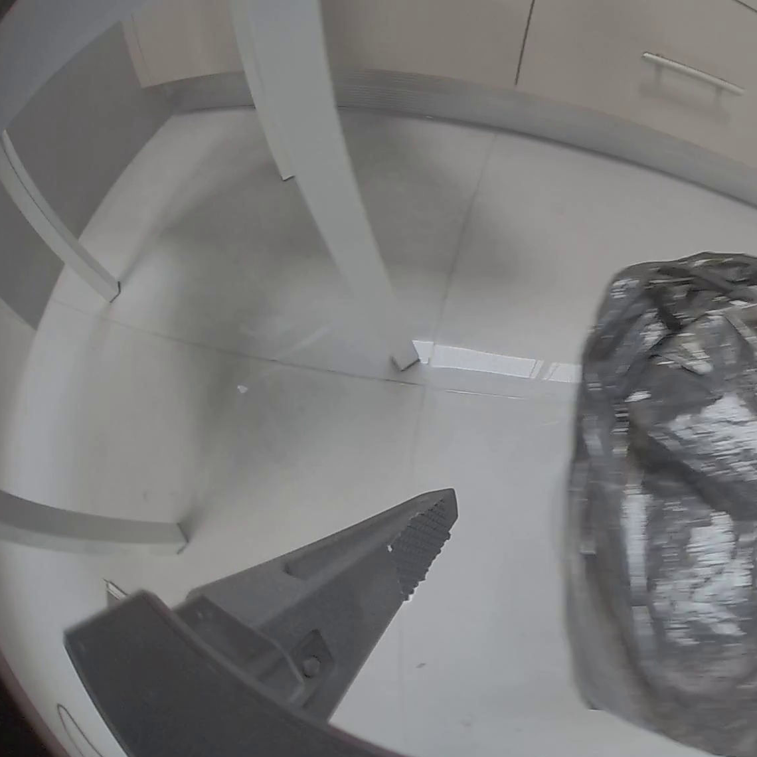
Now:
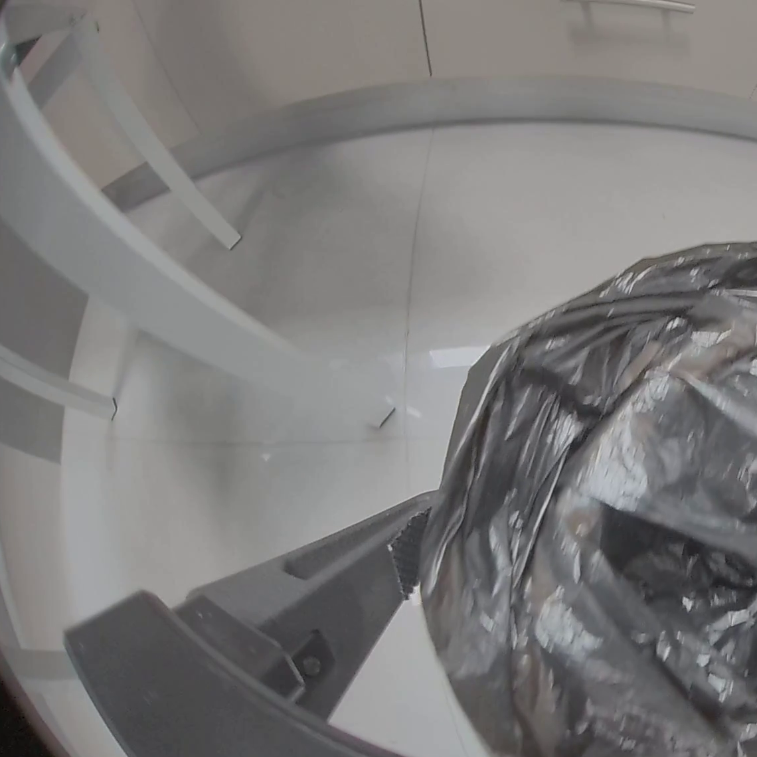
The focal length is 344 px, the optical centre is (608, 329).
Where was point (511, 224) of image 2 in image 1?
[552, 231]
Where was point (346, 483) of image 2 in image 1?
[355, 415]
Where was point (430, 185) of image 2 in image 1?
[487, 179]
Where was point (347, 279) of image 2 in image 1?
[397, 237]
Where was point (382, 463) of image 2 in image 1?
[396, 404]
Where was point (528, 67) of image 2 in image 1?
[597, 104]
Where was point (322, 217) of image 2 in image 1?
[382, 178]
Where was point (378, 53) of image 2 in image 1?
[477, 53]
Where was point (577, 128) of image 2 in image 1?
[619, 166]
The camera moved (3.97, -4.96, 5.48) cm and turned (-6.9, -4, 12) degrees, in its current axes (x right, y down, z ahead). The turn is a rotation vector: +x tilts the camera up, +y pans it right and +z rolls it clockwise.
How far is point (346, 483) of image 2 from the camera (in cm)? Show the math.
In image 1: (355, 415)
Lens distortion: too large to triangulate
Depth by eye ≈ 26.1 cm
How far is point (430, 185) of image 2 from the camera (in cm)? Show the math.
In image 1: (487, 179)
Lens distortion: too large to triangulate
Depth by eye ≈ 41.7 cm
